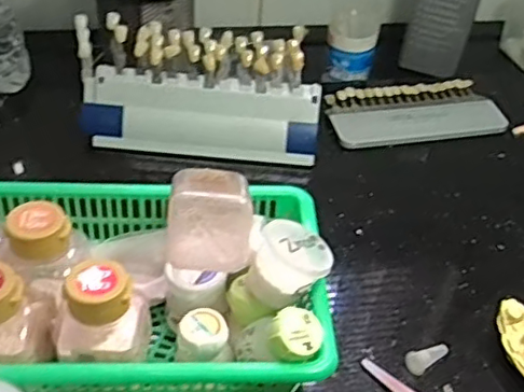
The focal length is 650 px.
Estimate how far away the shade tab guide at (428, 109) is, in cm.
54.3
